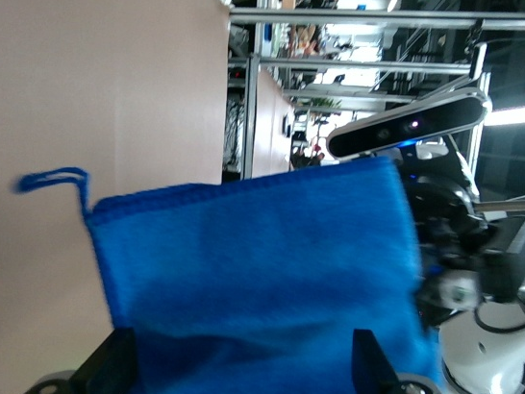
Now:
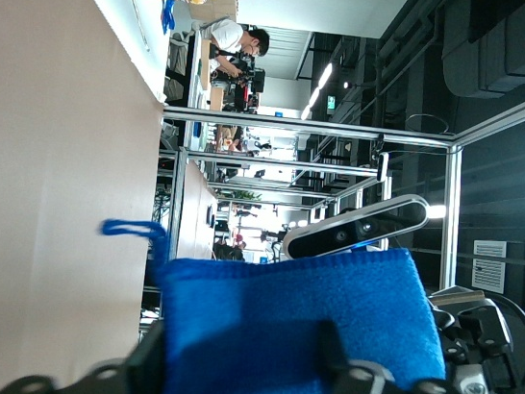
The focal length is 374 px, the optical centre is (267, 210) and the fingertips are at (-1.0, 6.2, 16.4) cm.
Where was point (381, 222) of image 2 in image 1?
[430, 119]
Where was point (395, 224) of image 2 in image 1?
[447, 121]
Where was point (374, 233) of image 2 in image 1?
[421, 130]
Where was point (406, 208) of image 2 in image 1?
[460, 103]
